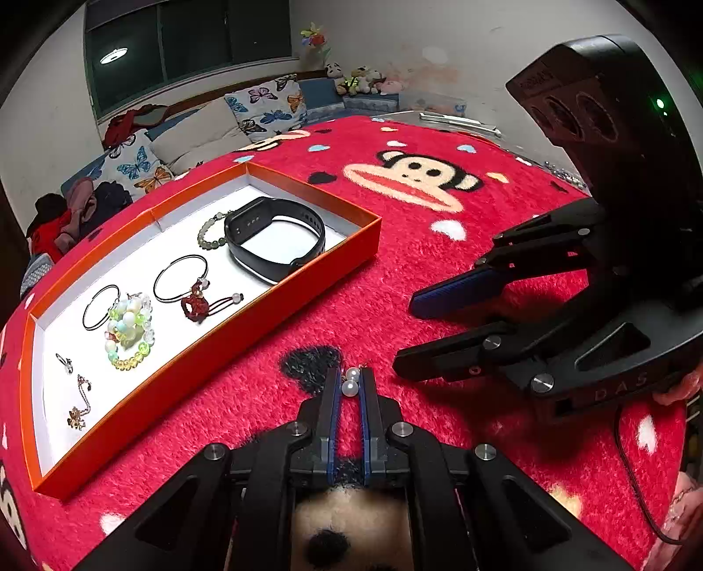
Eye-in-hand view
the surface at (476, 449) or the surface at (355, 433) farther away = the surface at (355, 433)
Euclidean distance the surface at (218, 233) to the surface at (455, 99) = 193.7 cm
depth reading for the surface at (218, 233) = 20.8 cm
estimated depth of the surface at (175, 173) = 118.1 cm
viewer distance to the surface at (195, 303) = 14.4 cm
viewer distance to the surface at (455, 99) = 134.4 cm
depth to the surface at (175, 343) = 13.9 cm
